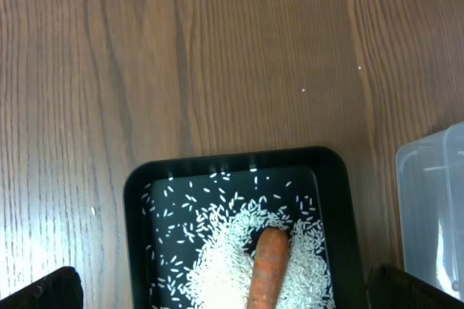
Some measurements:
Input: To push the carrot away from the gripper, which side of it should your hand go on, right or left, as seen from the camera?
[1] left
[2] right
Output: 1
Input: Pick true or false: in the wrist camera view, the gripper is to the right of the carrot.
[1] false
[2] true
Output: 1
